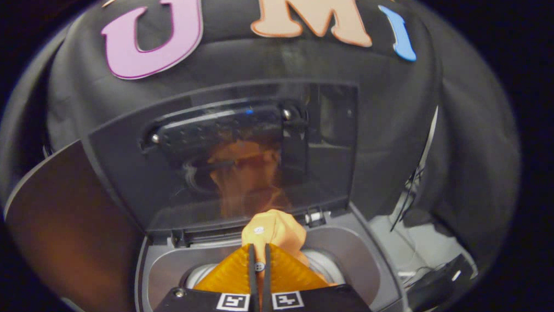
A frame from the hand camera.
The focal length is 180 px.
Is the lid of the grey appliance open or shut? The lid is open.
For my depth test, please say which of the washing machine at (346, 253) and pixel (384, 110) is the farther object. pixel (384, 110)
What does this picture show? A gripper with orange fingers holds a soft, pale orange item over a grey appliance with a dark see-through lid, in front of black fabric with colourful letters on it.
So how far is pixel (392, 66) from the washing machine at (346, 253) (centimetres)? 61.7 centimetres
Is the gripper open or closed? The gripper is closed, with its fingers pressed together.
